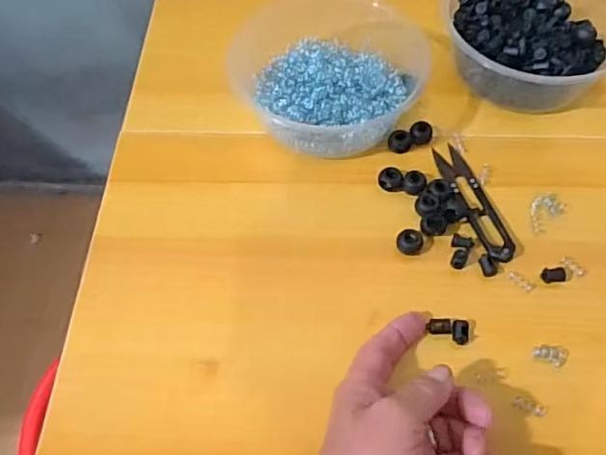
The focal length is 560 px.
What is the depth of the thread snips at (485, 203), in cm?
39.6
